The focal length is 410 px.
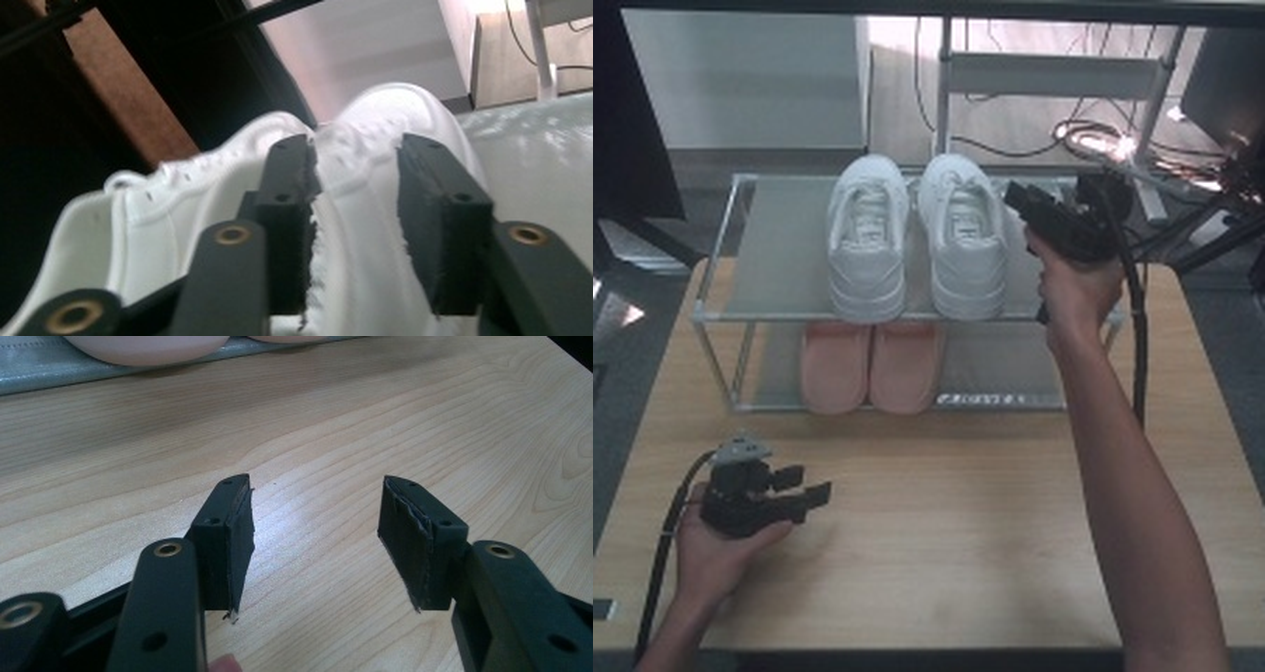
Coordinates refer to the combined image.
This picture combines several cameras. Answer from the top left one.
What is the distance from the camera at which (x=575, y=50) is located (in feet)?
5.30

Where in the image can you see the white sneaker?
(365,121)

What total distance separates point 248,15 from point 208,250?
45.62 inches

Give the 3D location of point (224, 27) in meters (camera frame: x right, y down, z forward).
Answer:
(-0.215, -0.420, 1.213)

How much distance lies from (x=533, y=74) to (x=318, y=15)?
0.92 metres

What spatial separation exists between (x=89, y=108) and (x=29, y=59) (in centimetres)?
21.3

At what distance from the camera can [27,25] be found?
1172 mm

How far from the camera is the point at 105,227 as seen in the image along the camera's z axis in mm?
229

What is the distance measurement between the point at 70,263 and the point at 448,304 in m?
0.21

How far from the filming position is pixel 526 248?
6.6 cm

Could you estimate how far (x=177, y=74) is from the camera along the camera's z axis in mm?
1478

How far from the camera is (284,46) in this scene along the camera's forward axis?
5.814 ft

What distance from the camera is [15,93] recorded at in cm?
113.9

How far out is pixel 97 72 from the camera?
1.35m

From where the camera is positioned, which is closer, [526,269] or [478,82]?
[526,269]

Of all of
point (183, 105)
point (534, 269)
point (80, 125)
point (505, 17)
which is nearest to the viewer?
point (534, 269)

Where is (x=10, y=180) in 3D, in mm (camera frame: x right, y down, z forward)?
(-747, 30, 1116)

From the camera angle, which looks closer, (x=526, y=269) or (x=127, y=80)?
(x=526, y=269)
